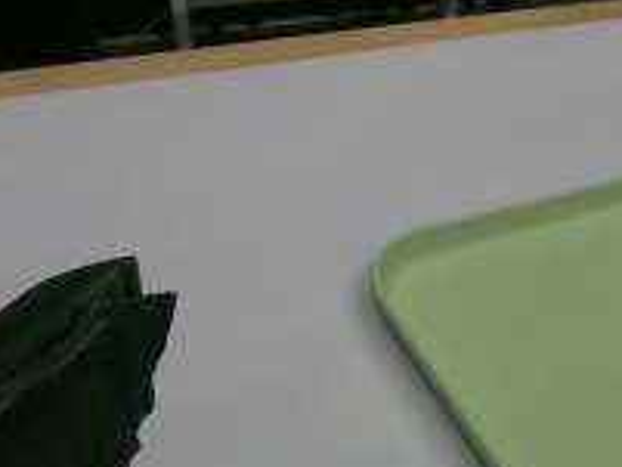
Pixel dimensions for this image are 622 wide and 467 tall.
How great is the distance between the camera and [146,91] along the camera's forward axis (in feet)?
1.460

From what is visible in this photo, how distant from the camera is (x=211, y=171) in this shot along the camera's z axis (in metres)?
0.362

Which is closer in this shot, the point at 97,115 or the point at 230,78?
the point at 97,115

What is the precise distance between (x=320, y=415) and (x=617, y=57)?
1.277ft

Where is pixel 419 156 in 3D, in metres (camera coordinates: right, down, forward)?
(0.060, -0.042, 0.367)

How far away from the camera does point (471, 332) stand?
252mm

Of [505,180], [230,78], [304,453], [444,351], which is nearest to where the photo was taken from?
[304,453]

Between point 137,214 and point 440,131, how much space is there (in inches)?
6.91

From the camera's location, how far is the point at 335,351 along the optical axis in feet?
0.824

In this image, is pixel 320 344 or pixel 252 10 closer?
pixel 320 344

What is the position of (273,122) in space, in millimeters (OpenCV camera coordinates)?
(-20, -65, 406)

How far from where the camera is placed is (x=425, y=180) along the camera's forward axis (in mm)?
347

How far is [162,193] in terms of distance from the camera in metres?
0.347

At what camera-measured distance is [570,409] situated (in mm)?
219

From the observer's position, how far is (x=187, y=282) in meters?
0.289

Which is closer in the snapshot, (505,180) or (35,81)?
(505,180)

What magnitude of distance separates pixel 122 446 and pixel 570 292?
223 millimetres

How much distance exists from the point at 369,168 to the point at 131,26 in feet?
5.504

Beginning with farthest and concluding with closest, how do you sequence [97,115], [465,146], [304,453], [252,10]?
[252,10], [97,115], [465,146], [304,453]

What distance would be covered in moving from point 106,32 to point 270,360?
1.795 m

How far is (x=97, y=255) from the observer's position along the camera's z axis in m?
0.305

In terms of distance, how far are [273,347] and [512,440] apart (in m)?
0.094

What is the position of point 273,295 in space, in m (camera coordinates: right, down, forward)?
(-0.014, 0.026, 0.278)
